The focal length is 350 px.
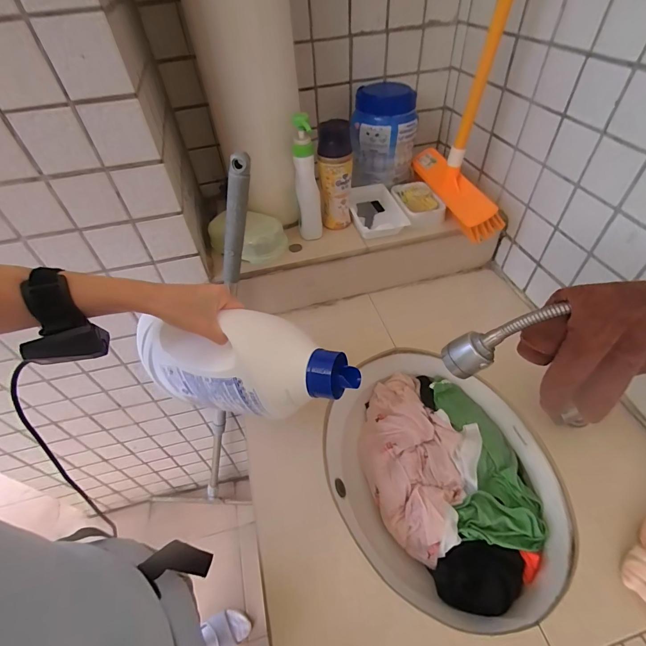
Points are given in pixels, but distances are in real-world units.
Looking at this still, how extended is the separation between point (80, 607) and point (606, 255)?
0.73m

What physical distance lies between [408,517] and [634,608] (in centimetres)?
26.0

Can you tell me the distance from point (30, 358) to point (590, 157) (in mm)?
773

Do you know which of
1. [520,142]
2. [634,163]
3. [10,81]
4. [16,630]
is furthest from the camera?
[520,142]

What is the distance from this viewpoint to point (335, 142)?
60.0cm

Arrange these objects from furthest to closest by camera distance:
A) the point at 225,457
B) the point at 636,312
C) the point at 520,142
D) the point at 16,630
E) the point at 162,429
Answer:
1. the point at 225,457
2. the point at 162,429
3. the point at 520,142
4. the point at 636,312
5. the point at 16,630

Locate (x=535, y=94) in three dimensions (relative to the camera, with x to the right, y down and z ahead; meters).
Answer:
(0.356, -0.384, 0.584)

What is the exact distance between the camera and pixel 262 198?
29.17 inches

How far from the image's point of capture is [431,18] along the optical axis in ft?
2.31

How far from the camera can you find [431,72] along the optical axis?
771mm

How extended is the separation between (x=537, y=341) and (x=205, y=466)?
114.3cm

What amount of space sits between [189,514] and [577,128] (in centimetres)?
152.1

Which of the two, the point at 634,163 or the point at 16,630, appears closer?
the point at 16,630

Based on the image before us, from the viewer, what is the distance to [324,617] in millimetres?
424

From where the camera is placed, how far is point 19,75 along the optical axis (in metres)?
0.38

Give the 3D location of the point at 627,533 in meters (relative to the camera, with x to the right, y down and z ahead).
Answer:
(0.392, 0.270, 0.447)

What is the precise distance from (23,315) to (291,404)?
290 mm

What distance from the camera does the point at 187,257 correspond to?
0.59m

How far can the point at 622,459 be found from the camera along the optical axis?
51.1 cm

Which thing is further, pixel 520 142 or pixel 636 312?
pixel 520 142

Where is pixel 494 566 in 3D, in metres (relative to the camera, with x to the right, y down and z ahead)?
(0.224, 0.317, 0.453)

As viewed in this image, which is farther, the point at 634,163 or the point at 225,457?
the point at 225,457

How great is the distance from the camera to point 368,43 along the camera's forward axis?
696 millimetres
